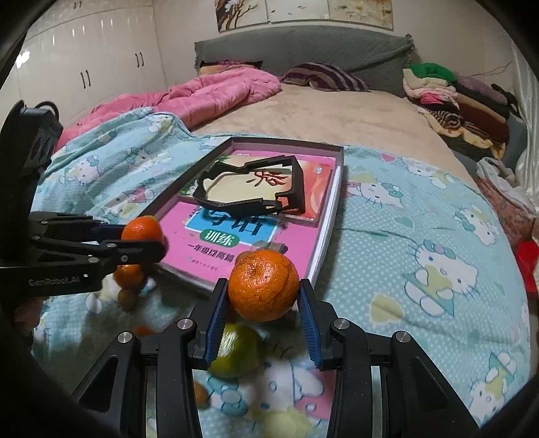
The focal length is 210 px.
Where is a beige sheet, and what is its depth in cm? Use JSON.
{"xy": [373, 119], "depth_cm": 57.9}
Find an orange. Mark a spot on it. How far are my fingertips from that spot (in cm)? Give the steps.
Where the fingertips would meet: at (267, 288), depth ≈ 12.9 cm
Orange: at (264, 280), depth ≈ 10.1 cm
Forward = object depth − fingertip depth = 10.1 − 12.9 = -2.8 cm
Right of the fingertips ≈ -0.2 cm
Down from the fingertips ≈ -1.2 cm
Total distance = √(forward² + right² + down²) = √((-2.8)² + (-0.2)² + (-1.2)²) = 3.1 cm
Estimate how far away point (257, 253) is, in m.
0.116
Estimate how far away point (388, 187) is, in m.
0.285
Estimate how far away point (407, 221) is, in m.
0.226
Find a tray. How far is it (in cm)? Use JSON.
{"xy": [204, 241], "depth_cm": 23.7}
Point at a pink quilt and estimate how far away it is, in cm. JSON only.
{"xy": [199, 101], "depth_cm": 59.8}
